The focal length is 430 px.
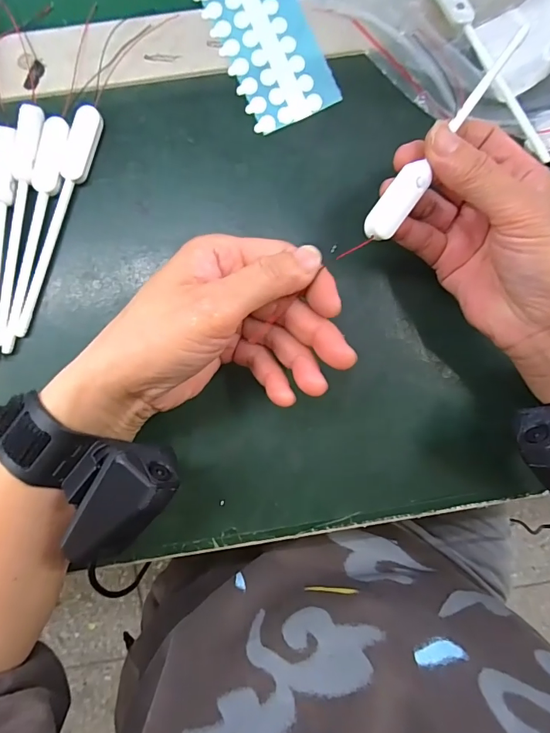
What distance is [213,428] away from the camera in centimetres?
27.7

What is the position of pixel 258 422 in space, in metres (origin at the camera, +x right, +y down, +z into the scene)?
(-0.010, 0.036, 0.276)

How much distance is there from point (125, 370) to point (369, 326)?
0.517 ft

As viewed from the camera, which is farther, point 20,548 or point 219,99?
point 219,99

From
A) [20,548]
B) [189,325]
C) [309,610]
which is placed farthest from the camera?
[309,610]

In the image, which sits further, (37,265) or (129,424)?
(37,265)

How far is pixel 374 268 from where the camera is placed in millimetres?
277

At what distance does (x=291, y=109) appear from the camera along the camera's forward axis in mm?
276

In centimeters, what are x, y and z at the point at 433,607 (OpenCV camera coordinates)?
(10.2, 15.5, 27.6)

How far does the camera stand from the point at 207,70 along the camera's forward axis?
0.275 meters

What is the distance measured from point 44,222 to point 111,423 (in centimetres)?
14.4

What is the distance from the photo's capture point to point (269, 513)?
0.278 meters

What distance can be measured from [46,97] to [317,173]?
17.6 cm

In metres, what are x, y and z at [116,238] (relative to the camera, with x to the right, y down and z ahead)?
(-0.100, -0.081, 0.272)

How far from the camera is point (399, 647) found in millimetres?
243

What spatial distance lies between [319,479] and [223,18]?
301 millimetres

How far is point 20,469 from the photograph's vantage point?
0.663 feet

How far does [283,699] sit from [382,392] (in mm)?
176

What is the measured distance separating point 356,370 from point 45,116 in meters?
0.249

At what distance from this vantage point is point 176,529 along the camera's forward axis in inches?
10.85

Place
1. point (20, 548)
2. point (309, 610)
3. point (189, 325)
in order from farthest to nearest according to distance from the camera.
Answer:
point (309, 610) > point (20, 548) > point (189, 325)

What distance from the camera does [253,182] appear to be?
0.275 metres

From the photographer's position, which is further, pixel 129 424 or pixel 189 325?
pixel 129 424
